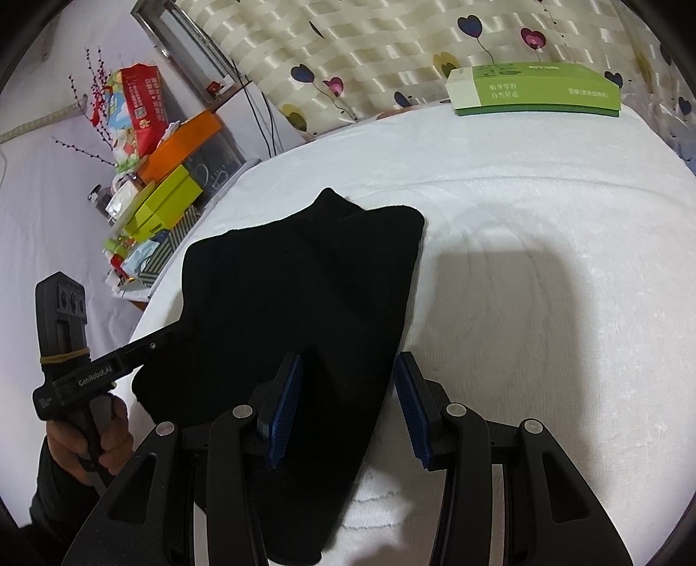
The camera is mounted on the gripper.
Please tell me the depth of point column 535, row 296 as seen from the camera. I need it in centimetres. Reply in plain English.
Around 11.0 cm.
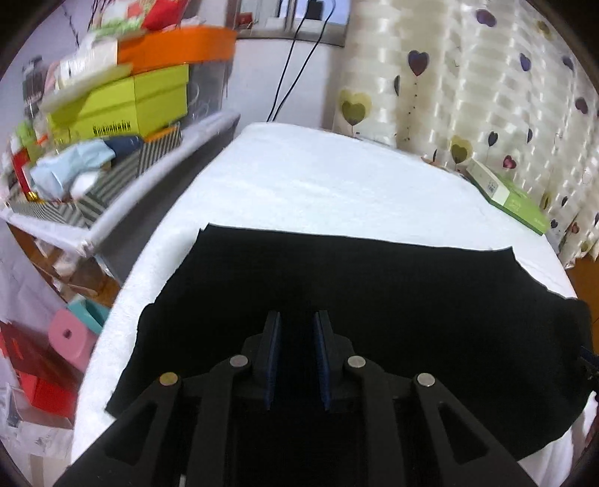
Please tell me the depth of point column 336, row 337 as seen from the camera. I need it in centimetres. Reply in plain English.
Around 9.2 cm.
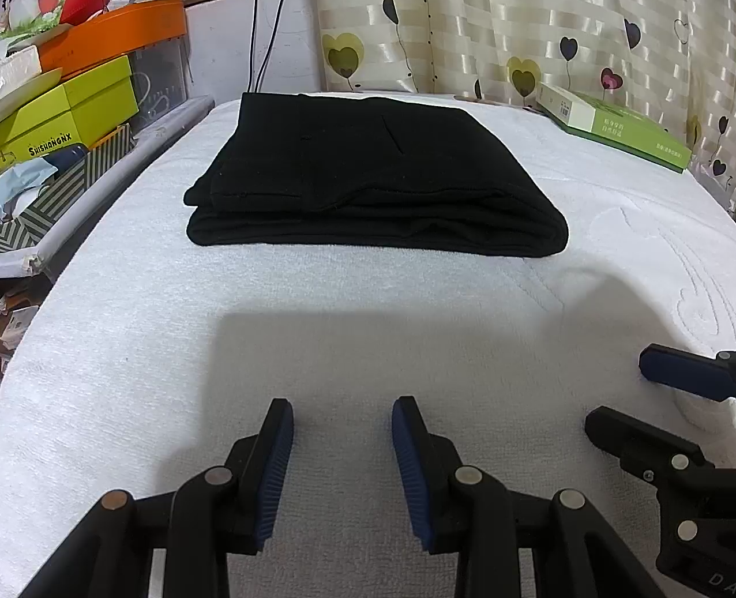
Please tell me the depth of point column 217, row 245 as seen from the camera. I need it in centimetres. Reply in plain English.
Around 19.2 cm.
